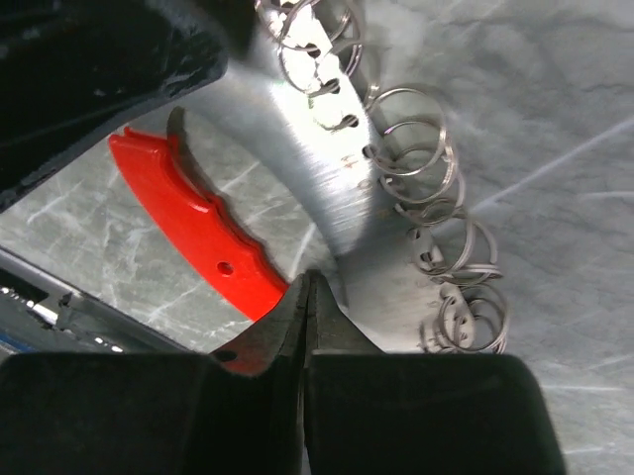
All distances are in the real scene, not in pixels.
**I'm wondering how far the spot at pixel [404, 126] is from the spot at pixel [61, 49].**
8 cm

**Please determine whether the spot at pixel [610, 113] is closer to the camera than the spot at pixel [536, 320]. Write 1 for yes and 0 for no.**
1

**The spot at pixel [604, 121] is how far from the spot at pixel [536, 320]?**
7 cm

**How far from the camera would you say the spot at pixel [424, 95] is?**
10 cm

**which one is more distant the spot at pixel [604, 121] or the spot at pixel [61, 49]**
the spot at pixel [604, 121]

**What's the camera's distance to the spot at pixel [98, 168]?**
15 cm

